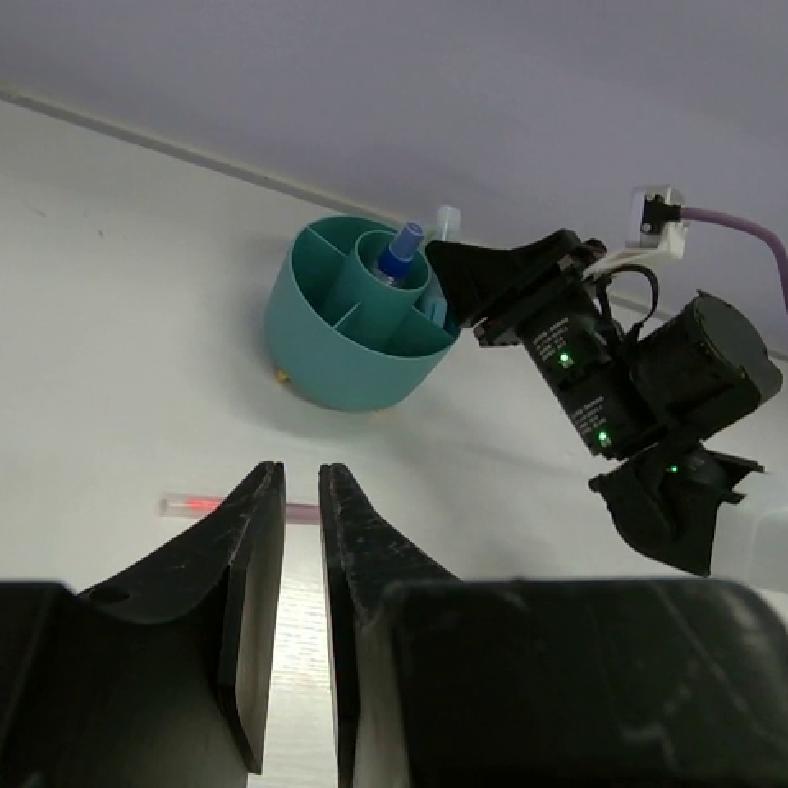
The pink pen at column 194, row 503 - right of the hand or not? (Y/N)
N
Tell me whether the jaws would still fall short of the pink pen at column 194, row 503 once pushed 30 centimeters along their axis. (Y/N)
N
